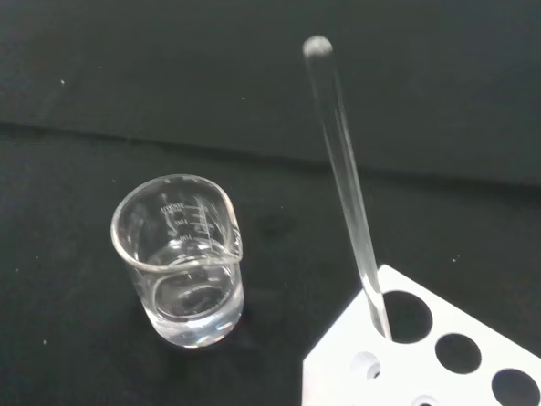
does the point at (429,313) sit further than 6.2 inches away from the lens
Write 1 for yes and 0 for no. Answer: 1
The point at (220,24) closer than the point at (446,112)? Write 1 for yes and 0 for no. Answer: 0
Find the distance between the point at (315,239) and the camera. (Unit: inches) Reply in plain English. Answer: Depth: 16.4 inches.
Depth reading at the point at (44,358) (inches)? Reply in plain English. Answer: Roughly 14.3 inches.
